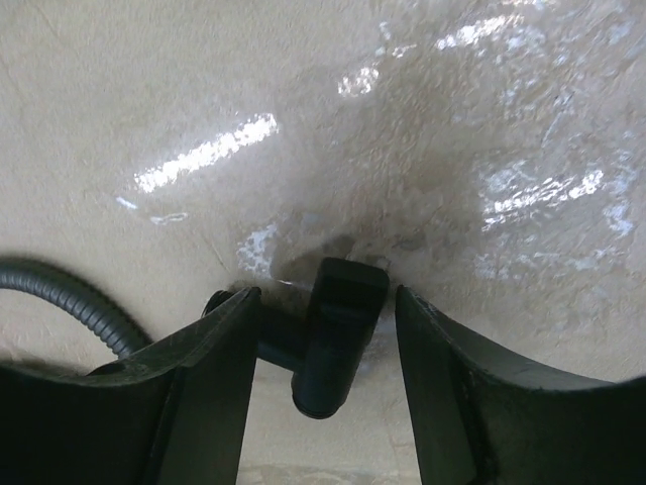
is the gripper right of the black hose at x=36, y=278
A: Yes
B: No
A
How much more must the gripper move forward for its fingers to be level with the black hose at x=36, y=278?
0.7 in
